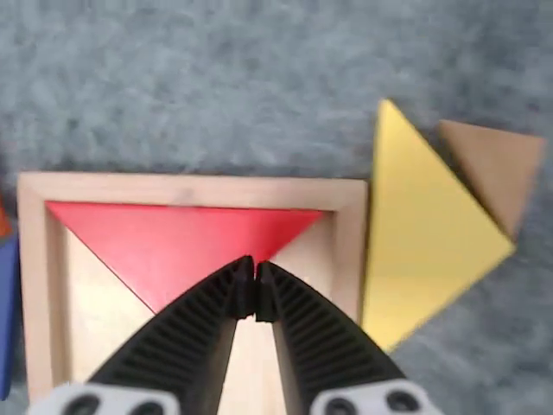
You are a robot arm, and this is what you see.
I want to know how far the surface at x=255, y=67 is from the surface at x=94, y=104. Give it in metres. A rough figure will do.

That's roughly 0.06 metres.

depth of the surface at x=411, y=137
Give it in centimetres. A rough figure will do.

Roughly 14 centimetres from the viewpoint.

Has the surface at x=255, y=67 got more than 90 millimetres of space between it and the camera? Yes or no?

Yes

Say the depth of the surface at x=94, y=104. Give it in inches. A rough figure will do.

I'd estimate 6 inches.

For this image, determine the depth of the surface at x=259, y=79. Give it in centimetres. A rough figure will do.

Roughly 14 centimetres.

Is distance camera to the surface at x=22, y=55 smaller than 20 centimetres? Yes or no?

Yes

